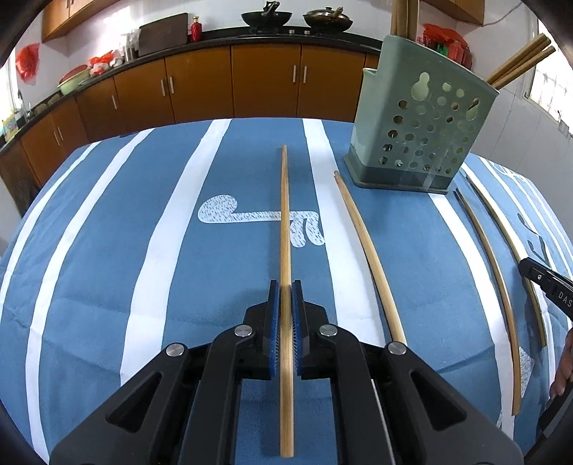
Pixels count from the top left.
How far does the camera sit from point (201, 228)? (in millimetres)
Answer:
159
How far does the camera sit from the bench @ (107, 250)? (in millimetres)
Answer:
138
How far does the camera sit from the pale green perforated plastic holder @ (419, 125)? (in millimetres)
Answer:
147
